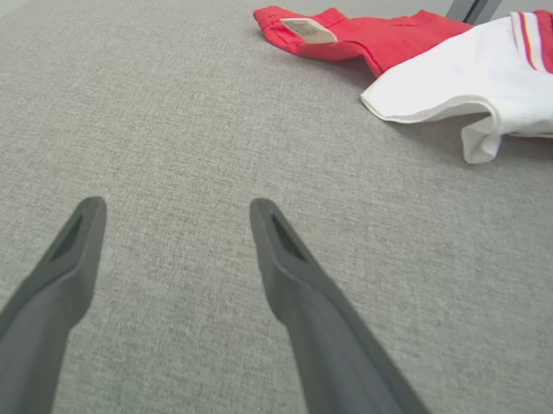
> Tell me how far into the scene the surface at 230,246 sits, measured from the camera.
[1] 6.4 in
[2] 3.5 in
1
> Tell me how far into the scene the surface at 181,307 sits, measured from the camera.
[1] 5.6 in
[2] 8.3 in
1
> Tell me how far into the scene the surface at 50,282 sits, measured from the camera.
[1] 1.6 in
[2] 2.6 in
2
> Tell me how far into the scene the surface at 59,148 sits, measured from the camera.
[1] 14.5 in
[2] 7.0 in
2
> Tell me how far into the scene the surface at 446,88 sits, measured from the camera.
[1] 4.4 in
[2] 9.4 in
2
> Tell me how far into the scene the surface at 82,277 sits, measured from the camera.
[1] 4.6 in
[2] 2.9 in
2
